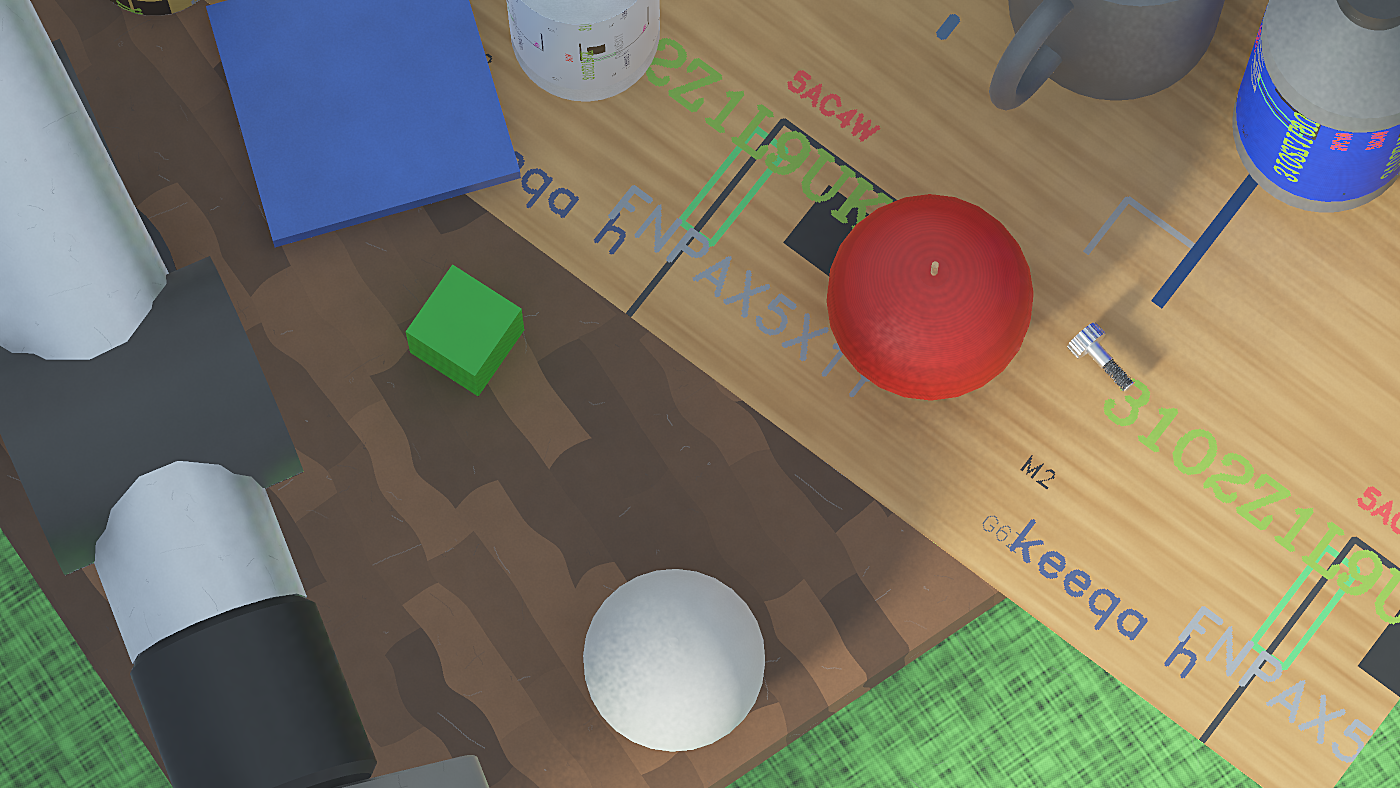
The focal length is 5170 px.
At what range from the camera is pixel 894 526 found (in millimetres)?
1938

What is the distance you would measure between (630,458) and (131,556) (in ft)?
1.462

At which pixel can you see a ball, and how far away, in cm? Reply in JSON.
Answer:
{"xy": [674, 660], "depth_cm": 185.8}

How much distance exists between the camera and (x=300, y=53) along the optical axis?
197.3 centimetres

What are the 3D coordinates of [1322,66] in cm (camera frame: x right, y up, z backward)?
(22.2, 11.7, -184.0)

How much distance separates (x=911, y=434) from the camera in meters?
1.946

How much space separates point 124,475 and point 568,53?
445mm

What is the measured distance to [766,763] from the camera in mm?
2571

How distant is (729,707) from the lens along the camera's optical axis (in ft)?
6.137

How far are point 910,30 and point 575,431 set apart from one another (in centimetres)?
20.4

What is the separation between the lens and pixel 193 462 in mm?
1526

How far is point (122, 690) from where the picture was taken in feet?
6.308

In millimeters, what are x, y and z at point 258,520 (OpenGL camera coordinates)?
(-131, -38, -1533)

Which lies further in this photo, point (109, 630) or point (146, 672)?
point (109, 630)

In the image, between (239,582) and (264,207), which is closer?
(239,582)

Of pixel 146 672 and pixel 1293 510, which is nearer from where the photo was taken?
pixel 146 672

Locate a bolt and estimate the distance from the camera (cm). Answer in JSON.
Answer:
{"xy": [1099, 354], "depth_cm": 194.3}

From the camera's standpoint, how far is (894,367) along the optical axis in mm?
1899
